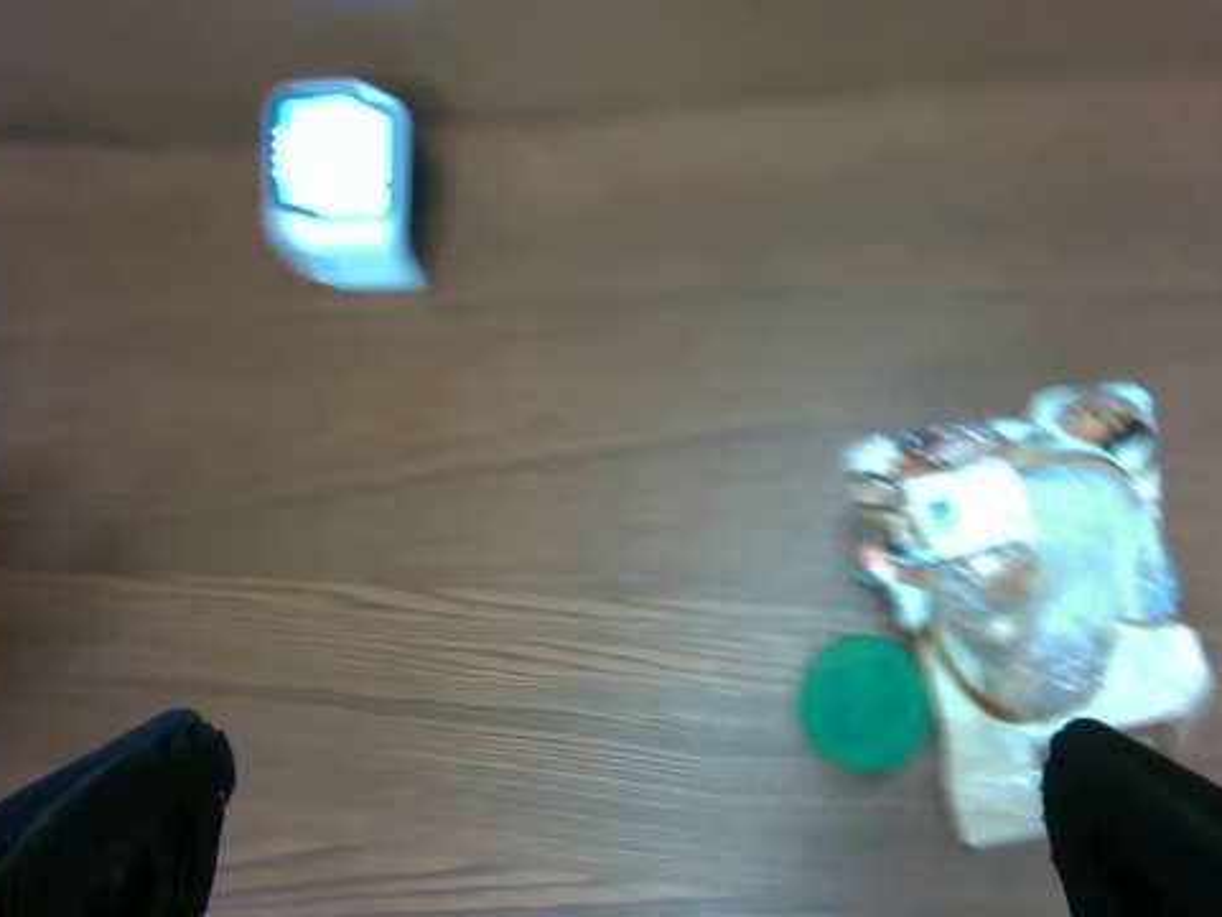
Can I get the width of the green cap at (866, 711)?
Around 6.1 centimetres across.
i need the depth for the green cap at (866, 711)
Maybe 40.3 centimetres.
